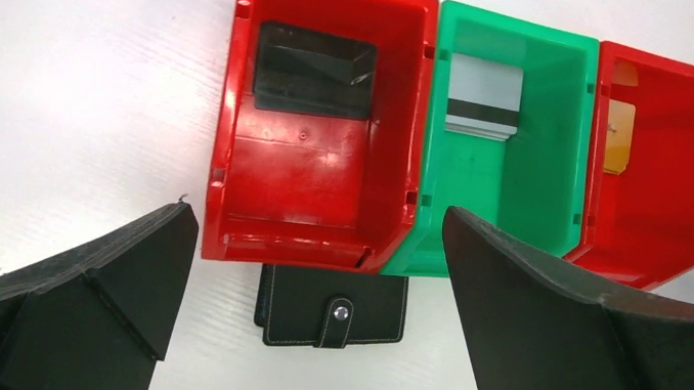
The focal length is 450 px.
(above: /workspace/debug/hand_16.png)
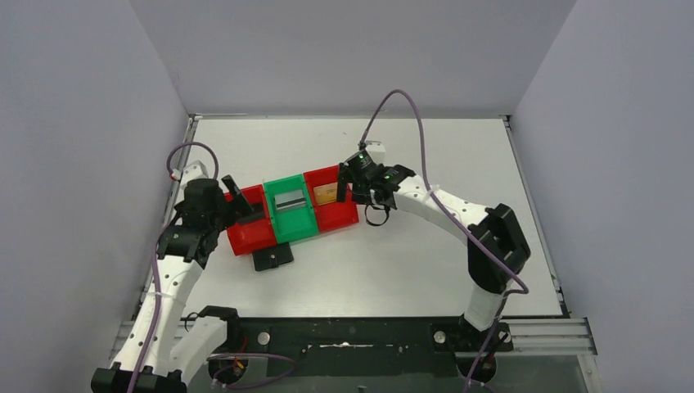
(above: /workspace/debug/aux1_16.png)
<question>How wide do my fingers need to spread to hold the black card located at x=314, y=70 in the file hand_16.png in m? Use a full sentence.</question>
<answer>Measured across, the black card located at x=314, y=70 in the file hand_16.png comes to 0.058 meters.</answer>
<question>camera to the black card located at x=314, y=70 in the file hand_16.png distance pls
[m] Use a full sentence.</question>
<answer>The z-distance from the camera to the black card located at x=314, y=70 in the file hand_16.png is 0.320 meters.</answer>
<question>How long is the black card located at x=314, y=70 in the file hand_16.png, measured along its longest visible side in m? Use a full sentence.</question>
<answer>The longest side of the black card located at x=314, y=70 in the file hand_16.png is approximately 0.086 meters.</answer>
